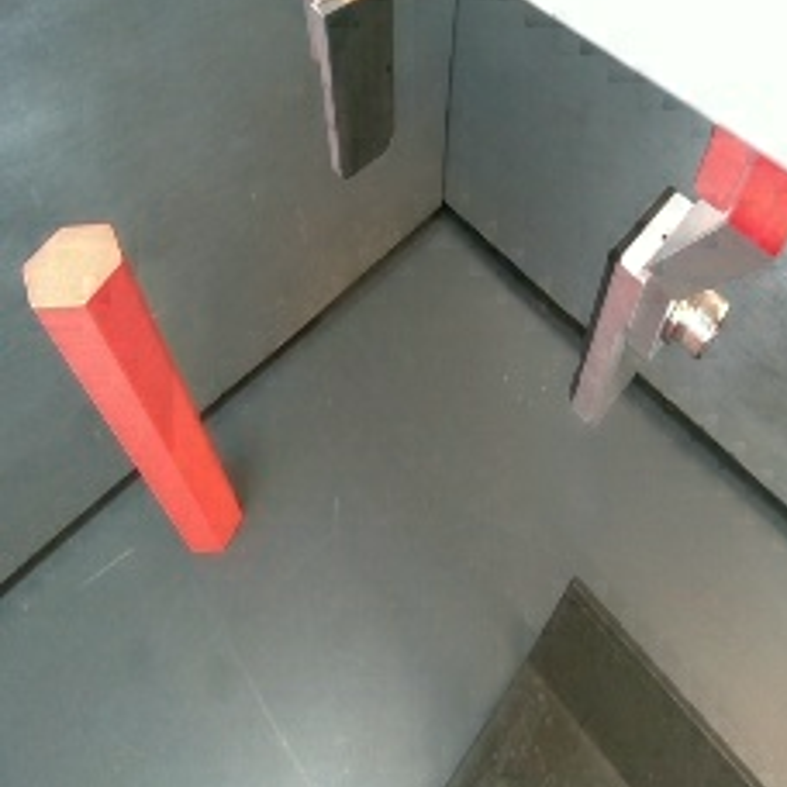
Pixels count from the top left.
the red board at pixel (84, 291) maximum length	150 millimeters
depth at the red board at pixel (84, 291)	177 millimeters
